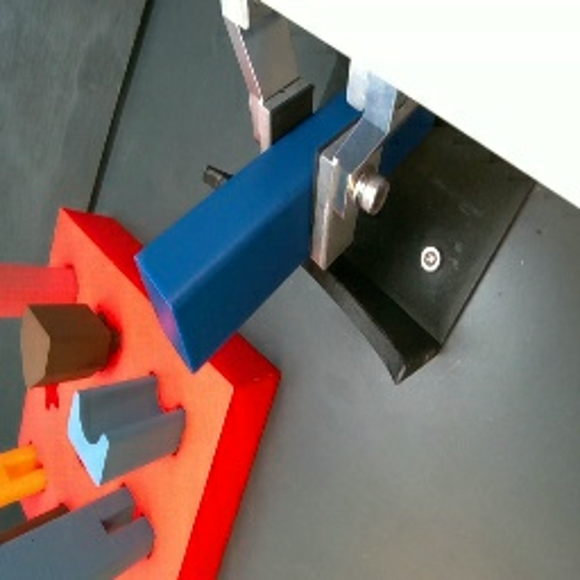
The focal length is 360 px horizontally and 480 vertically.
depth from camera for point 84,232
0.293 m.

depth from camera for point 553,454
0.159 m.

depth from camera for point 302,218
0.137 m.

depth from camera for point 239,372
0.216 m.

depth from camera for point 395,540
0.198 m.

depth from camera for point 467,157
0.173 m.

